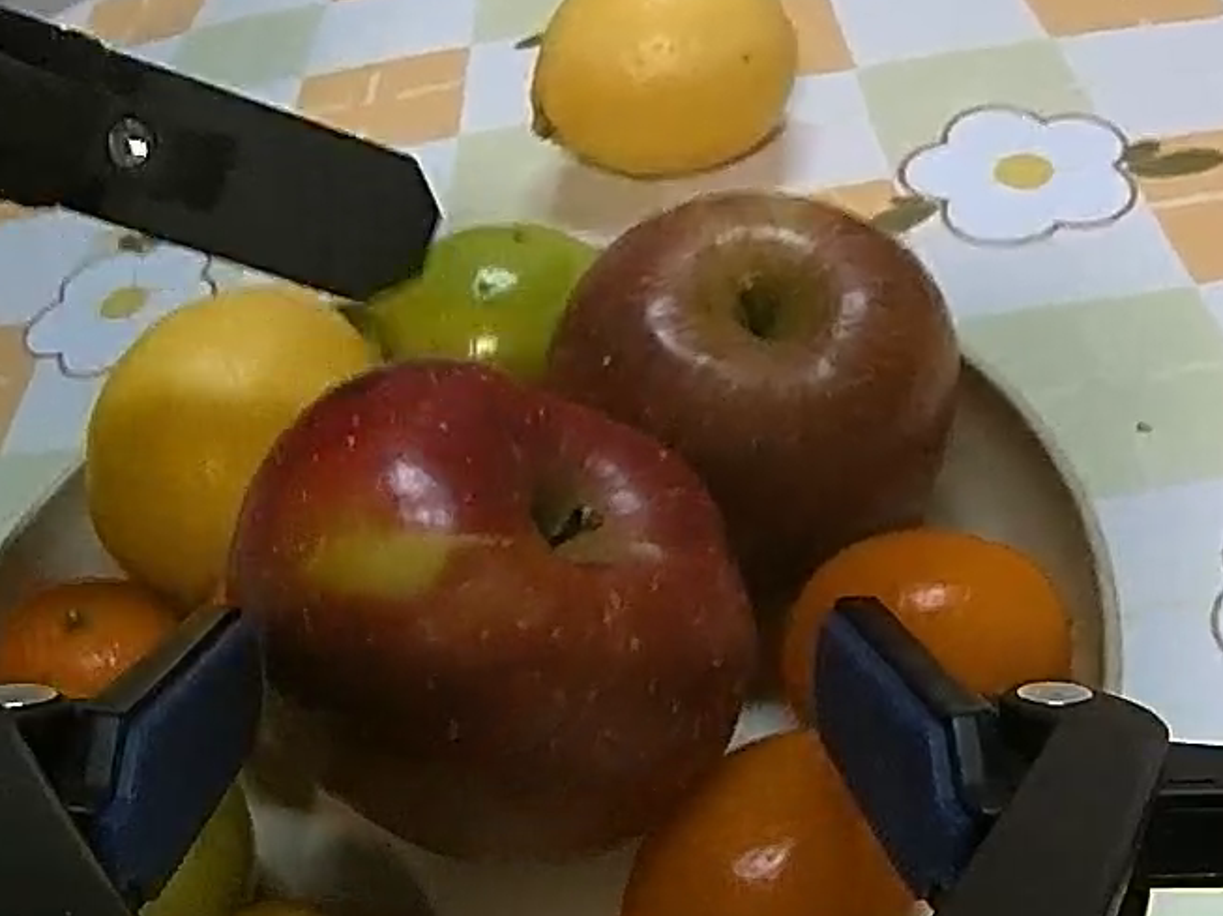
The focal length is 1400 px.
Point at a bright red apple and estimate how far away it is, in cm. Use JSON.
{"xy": [491, 600], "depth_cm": 12.4}
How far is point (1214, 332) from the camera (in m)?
0.25
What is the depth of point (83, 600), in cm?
21.8
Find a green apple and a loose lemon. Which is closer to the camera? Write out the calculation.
Green apple: at (491, 291), depth ≈ 24.5 cm
Loose lemon: at (663, 59), depth ≈ 30.8 cm
Compare the depths: 24.5 < 30.8
Closer to the camera: green apple
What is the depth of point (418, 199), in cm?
16.3
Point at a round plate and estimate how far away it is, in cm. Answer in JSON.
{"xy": [1064, 489], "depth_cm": 19.7}
